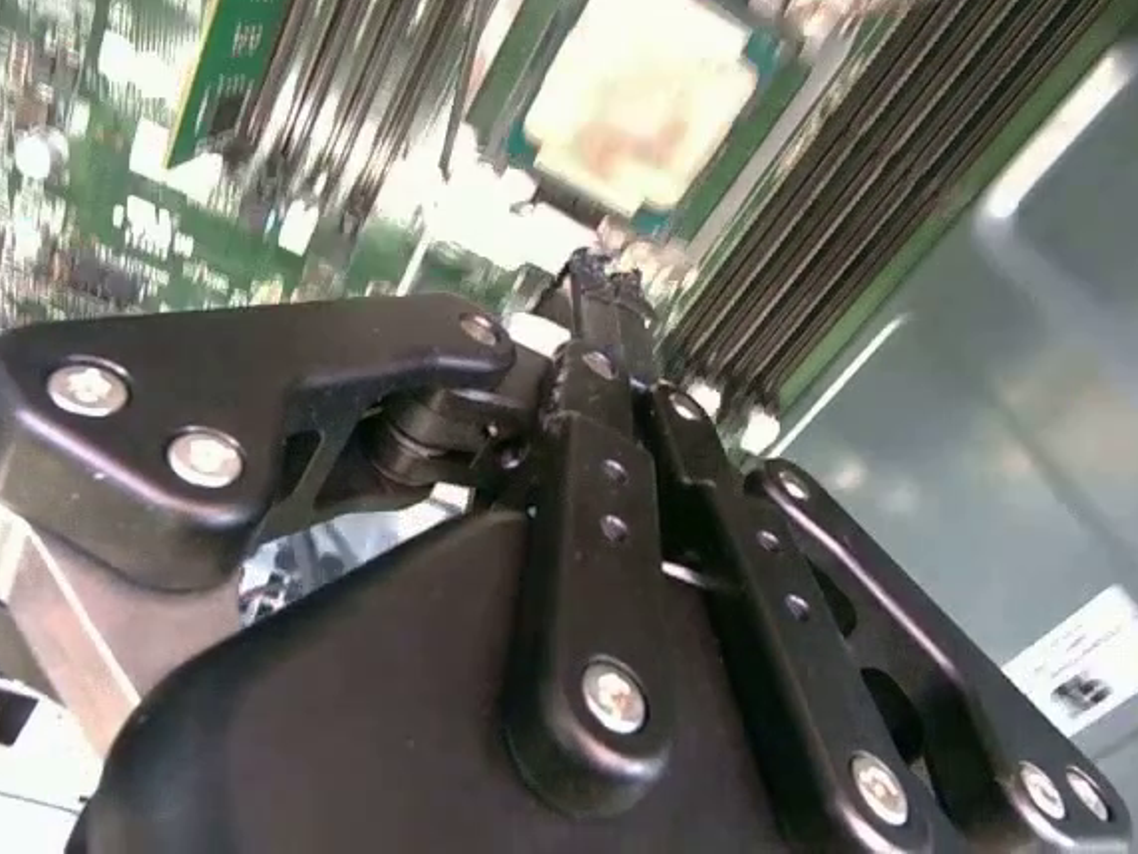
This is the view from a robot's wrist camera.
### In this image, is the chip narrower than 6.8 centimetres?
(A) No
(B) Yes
B

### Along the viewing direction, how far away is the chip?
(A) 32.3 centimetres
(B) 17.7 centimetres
B

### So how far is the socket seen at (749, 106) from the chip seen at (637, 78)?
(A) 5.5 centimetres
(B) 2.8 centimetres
B

